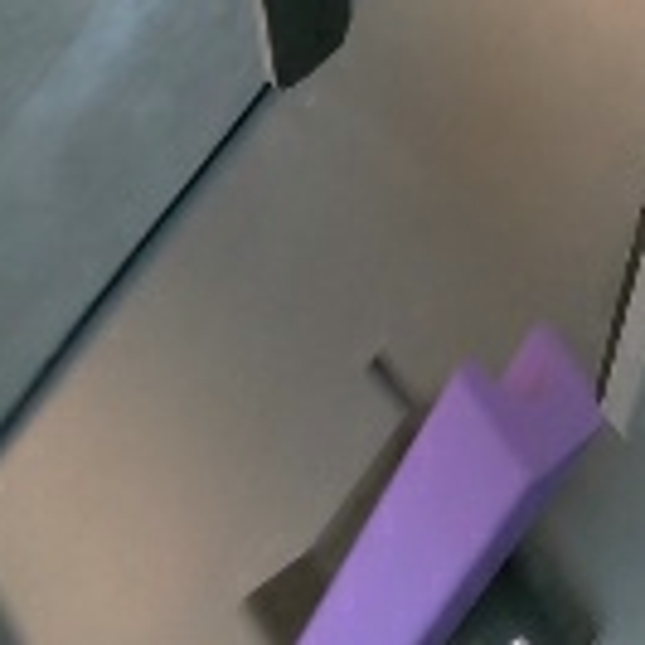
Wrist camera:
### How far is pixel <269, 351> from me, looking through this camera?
In camera coordinates, pixel <269, 351> has a depth of 41.2 centimetres.

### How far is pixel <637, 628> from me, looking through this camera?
In camera coordinates, pixel <637, 628> has a depth of 31.9 centimetres.

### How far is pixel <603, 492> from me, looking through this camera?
In camera coordinates, pixel <603, 492> has a depth of 33.7 centimetres.

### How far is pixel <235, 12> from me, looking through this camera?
In camera coordinates, pixel <235, 12> has a depth of 43.4 centimetres.

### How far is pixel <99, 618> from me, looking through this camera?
In camera coordinates, pixel <99, 618> has a depth of 41.2 centimetres.

